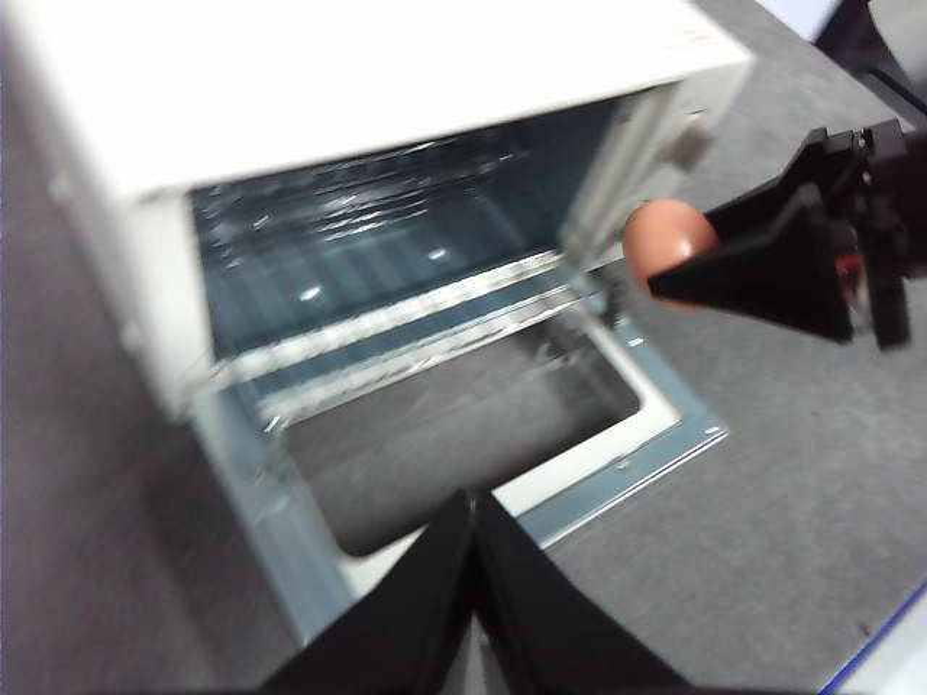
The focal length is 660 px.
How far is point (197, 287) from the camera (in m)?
0.29
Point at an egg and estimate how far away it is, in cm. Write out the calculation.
Position in the image: (664, 232)
Edges: (627, 262), (698, 210)
Span in pixels = √((698 − 627)² + (262 − 210)²) = 88 px
True span ≈ 4.7 cm
Depth = focal length × true span / span in pixels = 660 × 4.7 / 88 = 35.2 cm
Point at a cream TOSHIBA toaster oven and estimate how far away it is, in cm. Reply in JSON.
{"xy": [349, 210], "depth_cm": 48.4}
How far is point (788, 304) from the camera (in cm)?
31.4
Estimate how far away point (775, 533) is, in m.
0.46
